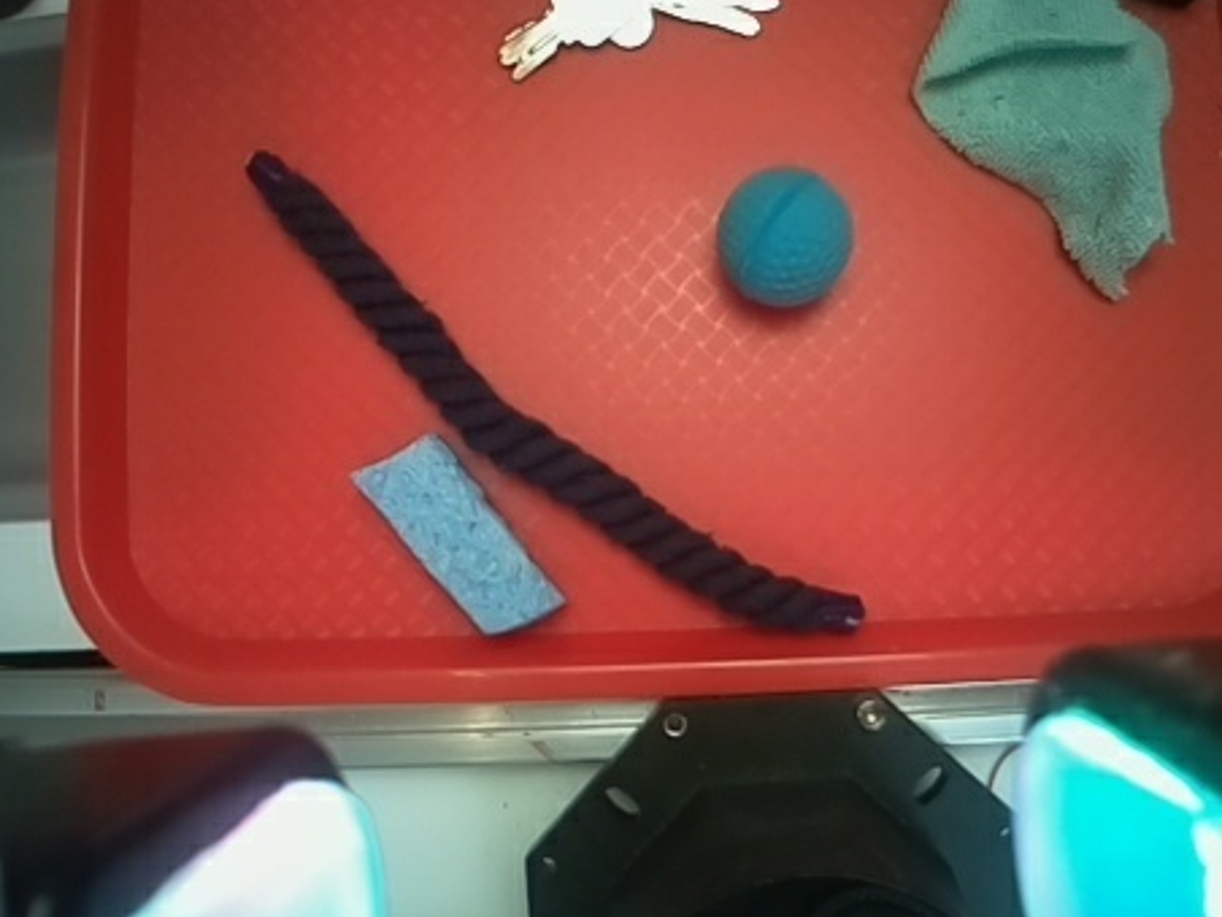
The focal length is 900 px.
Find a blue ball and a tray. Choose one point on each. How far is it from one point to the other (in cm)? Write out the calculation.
Blue ball: pixel (785, 236), depth ≈ 25.2 cm
Tray: pixel (160, 591), depth ≈ 27.7 cm
Gap across the image ≈ 22.2 cm
Depth gap = 27.7 - 25.2 = 2.5 cm
Straight-line distance = √(gap across the image² + depth gap²) = √(22.2² + 2.5²) = 22.3 cm
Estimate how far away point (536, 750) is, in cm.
27.8
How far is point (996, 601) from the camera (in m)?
0.28
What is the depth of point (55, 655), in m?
0.28
